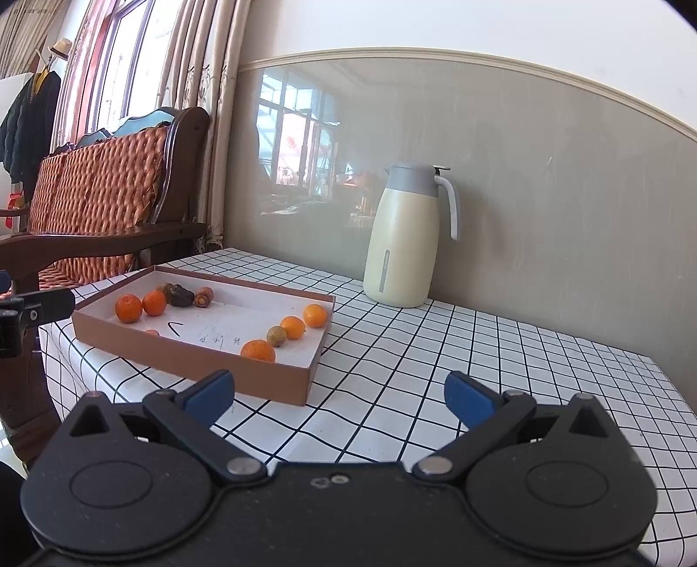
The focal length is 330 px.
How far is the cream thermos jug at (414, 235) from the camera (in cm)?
61.7
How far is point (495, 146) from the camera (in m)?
0.583
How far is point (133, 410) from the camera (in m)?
0.074
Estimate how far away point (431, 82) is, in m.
0.598
